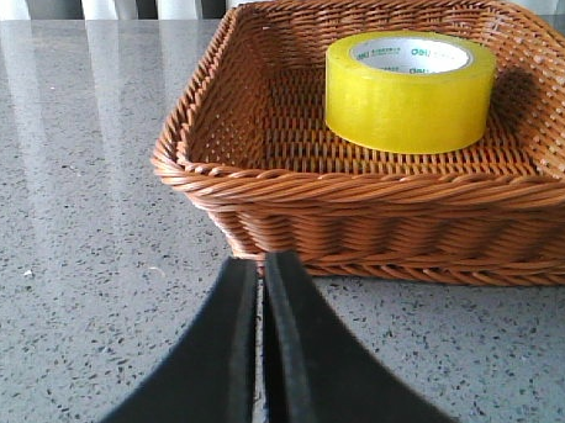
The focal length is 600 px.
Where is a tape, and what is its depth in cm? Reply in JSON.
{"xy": [410, 91], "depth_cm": 37.6}
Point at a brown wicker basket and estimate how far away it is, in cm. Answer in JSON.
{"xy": [396, 231], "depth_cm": 26.7}
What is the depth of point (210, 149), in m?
0.32
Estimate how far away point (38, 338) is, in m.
0.27
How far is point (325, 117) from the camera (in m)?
0.44
